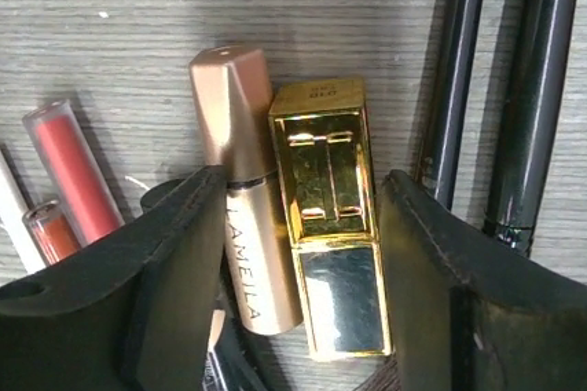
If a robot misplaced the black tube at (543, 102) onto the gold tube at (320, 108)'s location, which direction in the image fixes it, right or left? right
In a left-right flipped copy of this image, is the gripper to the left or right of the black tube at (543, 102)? right
